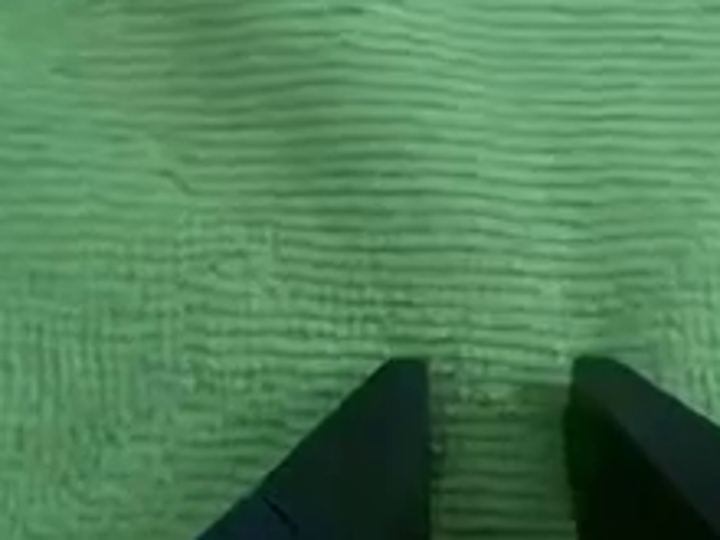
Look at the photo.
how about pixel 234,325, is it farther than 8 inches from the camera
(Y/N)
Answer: N
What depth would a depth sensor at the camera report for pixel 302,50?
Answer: 4.8 inches
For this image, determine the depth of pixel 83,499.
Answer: 4.3 inches
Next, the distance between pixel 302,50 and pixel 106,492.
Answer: 2.1 inches
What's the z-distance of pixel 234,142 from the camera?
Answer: 4.7 inches
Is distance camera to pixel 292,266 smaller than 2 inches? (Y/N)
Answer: N
